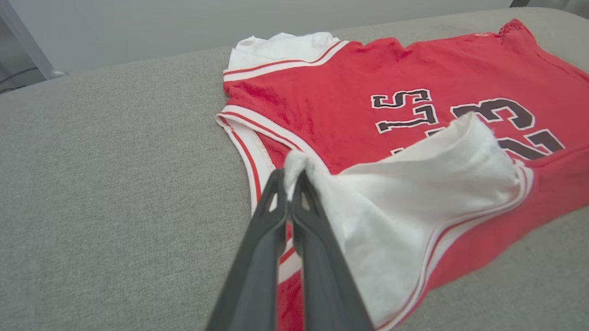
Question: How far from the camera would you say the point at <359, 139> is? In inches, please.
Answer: approximately 9.7 in

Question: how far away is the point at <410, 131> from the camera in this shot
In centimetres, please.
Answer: approximately 25.1 cm

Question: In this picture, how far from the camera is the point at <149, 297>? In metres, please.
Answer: approximately 0.164 m

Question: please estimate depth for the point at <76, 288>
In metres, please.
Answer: approximately 0.165 m

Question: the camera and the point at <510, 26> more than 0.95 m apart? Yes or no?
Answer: no

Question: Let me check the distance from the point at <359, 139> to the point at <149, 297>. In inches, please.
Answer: approximately 8.0 in

